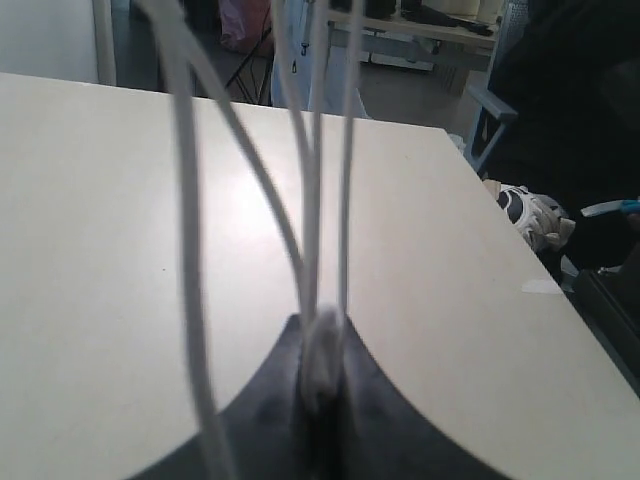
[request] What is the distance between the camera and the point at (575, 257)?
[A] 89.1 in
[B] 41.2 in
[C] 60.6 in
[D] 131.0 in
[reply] [B] 41.2 in
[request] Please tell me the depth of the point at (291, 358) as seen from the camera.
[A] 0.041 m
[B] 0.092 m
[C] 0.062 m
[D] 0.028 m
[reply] [B] 0.092 m
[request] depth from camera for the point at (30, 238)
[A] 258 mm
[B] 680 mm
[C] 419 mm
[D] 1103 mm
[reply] [C] 419 mm
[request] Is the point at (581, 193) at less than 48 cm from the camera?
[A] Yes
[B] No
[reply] [B] No
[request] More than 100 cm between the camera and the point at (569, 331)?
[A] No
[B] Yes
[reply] [A] No
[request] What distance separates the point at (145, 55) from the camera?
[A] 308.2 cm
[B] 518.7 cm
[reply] [A] 308.2 cm
